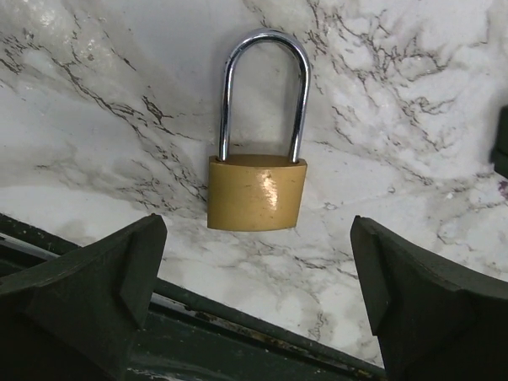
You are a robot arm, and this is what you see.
Which is horizontally closer to the right edge of the image, the bare marble or the brass padlock?
=> the brass padlock
Should a person facing the camera turn right to look at the bare marble?
=> yes
